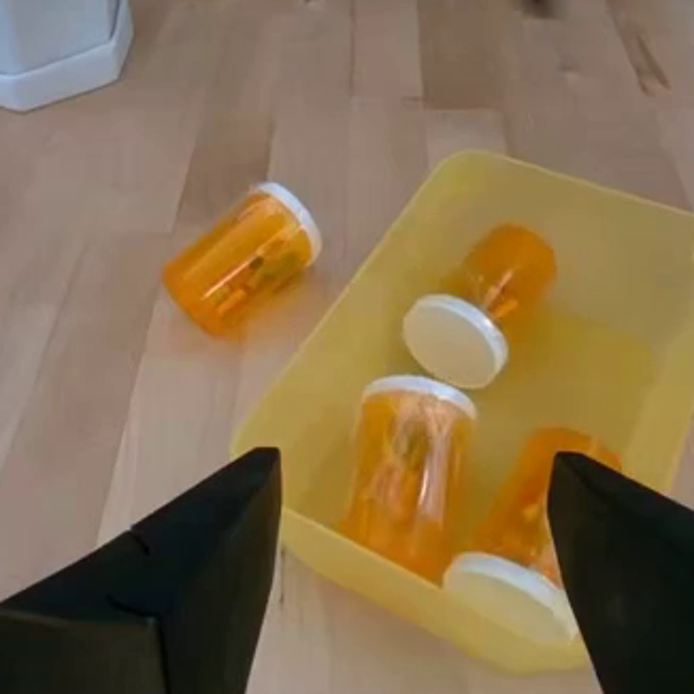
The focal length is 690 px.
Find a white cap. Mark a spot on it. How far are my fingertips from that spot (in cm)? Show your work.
Where the fingertips would meet: pixel (419, 488), depth ≈ 11.0 cm
White cap: pixel (456, 339), depth ≈ 27.7 cm
Ahead = object depth - fingertip depth = 27.7 - 11.0 = 16.7 cm
Right of the fingertips ≈ 3.0 cm
Down from the fingertips ≈ -3.0 cm
Straight-line distance = √(ahead² + right² + down²) = √(16.7² + 3.0² + (-3.0)²) = 17.2 cm
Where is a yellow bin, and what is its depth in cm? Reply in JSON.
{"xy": [601, 377], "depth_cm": 31.0}
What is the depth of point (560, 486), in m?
0.099
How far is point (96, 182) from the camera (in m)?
0.403
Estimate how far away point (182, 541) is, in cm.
7.3
